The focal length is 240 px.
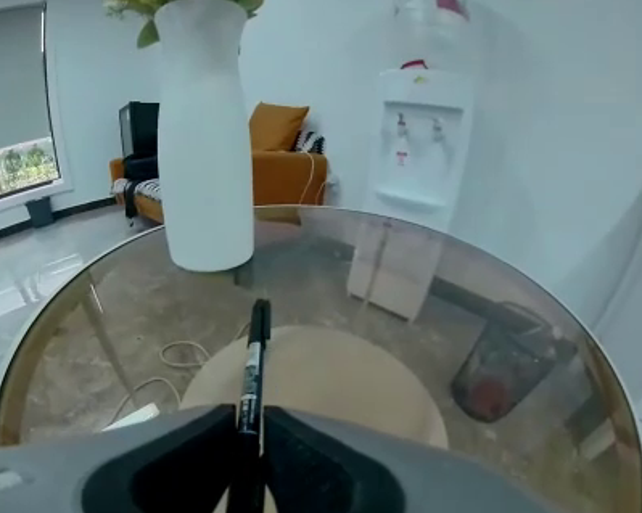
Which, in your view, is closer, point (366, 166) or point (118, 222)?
point (366, 166)

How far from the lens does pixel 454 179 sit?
2.443 ft

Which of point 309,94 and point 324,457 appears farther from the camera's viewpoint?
point 309,94

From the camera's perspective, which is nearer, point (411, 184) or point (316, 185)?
point (411, 184)

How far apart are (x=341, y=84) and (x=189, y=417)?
1.39 metres

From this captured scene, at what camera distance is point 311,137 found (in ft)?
4.14

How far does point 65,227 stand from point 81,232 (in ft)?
1.44

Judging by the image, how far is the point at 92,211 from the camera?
196.6 centimetres

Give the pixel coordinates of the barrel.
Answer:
[251,354]

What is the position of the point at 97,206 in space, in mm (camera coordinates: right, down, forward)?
(-2560, -689, 2075)

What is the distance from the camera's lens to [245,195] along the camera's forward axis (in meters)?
0.21

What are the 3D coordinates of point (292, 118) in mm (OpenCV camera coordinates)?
(-118, -715, 1188)

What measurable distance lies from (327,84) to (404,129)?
639mm

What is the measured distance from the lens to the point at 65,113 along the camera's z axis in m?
1.50

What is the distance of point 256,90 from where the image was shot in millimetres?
1381

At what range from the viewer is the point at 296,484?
6.8 cm

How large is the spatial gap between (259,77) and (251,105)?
18.1cm

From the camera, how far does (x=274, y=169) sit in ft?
3.26
